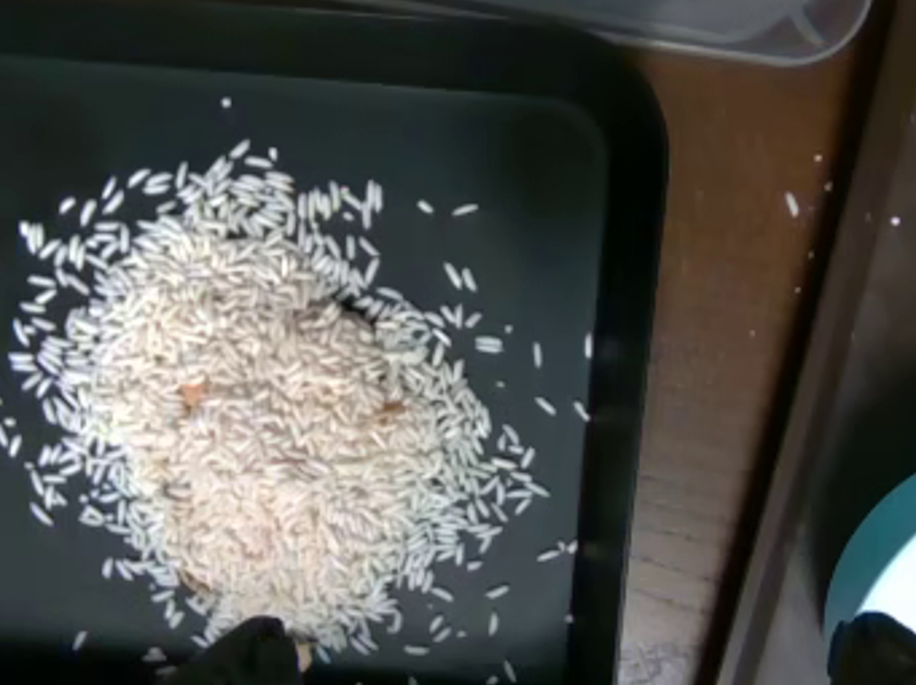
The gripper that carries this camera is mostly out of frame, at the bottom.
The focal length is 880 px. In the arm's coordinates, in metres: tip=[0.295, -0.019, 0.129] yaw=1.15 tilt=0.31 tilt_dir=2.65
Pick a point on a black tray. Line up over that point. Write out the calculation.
Black tray: at (44, 95)
Spot straight below the gripper: (545, 406)
Error right in the image ≈ -0.126 m
Error up in the image ≈ 0.078 m
Image right, in the arm's axes = (cos(yaw), sin(yaw)) = (cos(1.15), sin(1.15)) = (0.408, 0.913)
Image up, in the arm's axes = (-sin(yaw), cos(yaw)) = (-0.913, 0.408)
Move = error right × image right + error up × image up = -0.126 × (0.408, 0.913) + 0.078 × (-0.913, 0.408) = (-0.123, -0.083) m
New position = tip + move = (0.295, -0.019) + (-0.123, -0.083) = (0.172, -0.102) m
Distance to move = √((-0.123)² + (-0.083)²) = 0.148 m
Lined up to begin with (within 0.02 m)? 0.148 ≥ 0.02, so no
